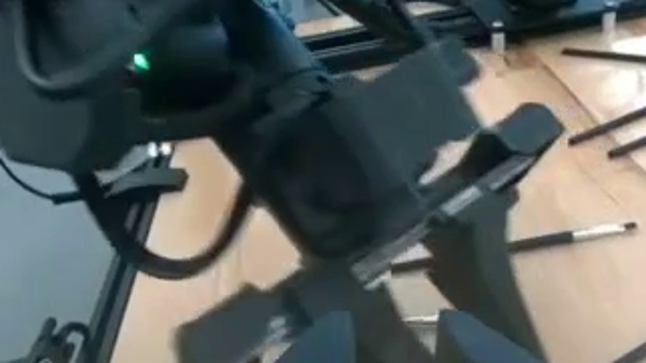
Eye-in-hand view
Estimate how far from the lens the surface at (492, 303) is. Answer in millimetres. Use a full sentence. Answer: Measured from the camera, the surface at (492, 303) is 250 mm away.
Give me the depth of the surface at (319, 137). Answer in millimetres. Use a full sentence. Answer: The estimated depth of the surface at (319, 137) from the camera is 225 mm.
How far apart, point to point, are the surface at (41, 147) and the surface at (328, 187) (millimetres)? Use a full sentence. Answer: The Euclidean distance from the surface at (41, 147) to the surface at (328, 187) measures 94 mm.
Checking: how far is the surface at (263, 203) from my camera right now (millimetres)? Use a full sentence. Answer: The camera sees the surface at (263, 203) at a depth of 253 mm.
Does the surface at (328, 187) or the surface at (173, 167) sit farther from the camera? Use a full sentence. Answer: For the surface at (328, 187) versus the surface at (173, 167), the deeper object is the surface at (173, 167).
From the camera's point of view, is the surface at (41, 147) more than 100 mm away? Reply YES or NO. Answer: YES
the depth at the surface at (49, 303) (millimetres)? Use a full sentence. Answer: In camera coordinates, the surface at (49, 303) has a depth of 1824 mm.
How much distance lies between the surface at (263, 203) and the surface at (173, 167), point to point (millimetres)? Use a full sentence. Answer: Going straight from the surface at (263, 203) to the surface at (173, 167) covers 303 mm.
